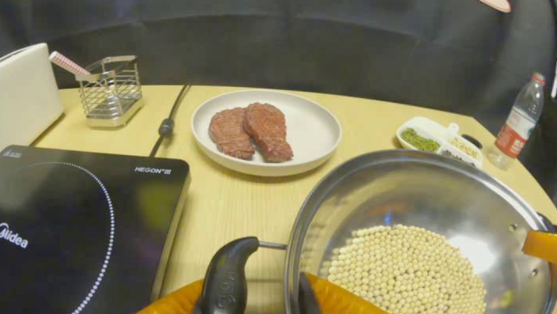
Input: Depth order question: does the spot at (323, 13) come after the spot at (224, 285) going away from the camera? Yes or no?
Output: yes
Input: camera to the spot at (186, 236) distance pls
(Unit: meters)
Output: 0.226m
Input: Distance between the spot at (250, 247) and the spot at (108, 198) please
(Unit: meters)
Output: 0.138m
Input: Estimate, in the real 3D scene, the distance from the spot at (323, 13) to the spot at (186, 236). (Unit: meters)
Output: 0.530m
Input: What's the distance from my viewpoint to the spot at (321, 140)? (Unit: meters)
Output: 0.370m
Input: What's the z-distance of the spot at (291, 2) from the camera? (Unit: meters)
Output: 0.435m
Input: What's the depth of the spot at (108, 198) in this frame? (Unit: meters)
Output: 0.180m
